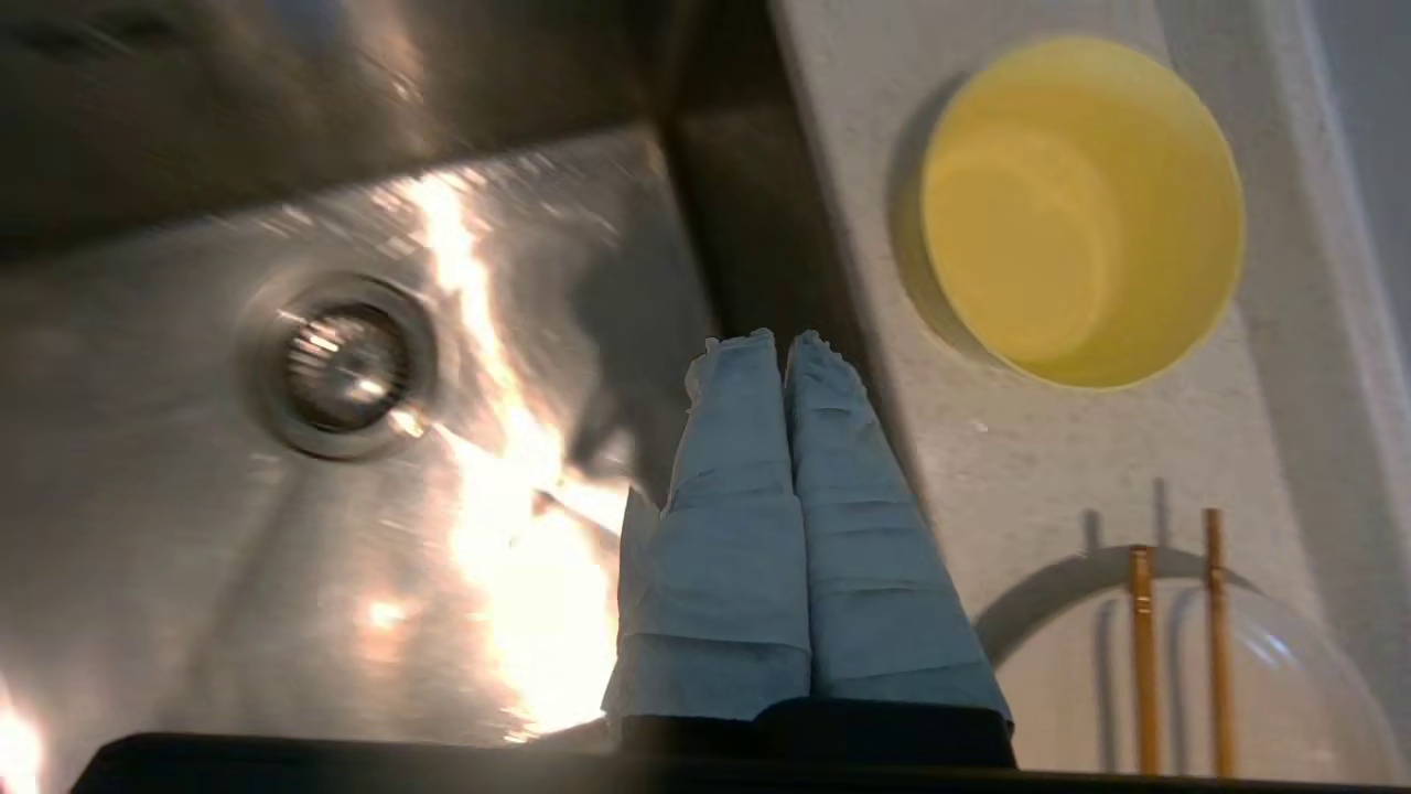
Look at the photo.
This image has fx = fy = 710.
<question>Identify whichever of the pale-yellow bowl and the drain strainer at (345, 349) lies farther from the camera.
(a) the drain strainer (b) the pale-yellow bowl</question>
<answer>(a)</answer>
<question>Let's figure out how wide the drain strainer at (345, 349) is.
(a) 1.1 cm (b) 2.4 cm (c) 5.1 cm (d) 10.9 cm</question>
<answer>(d)</answer>
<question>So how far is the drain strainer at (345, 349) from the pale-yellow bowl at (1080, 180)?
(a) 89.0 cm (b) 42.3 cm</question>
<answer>(b)</answer>
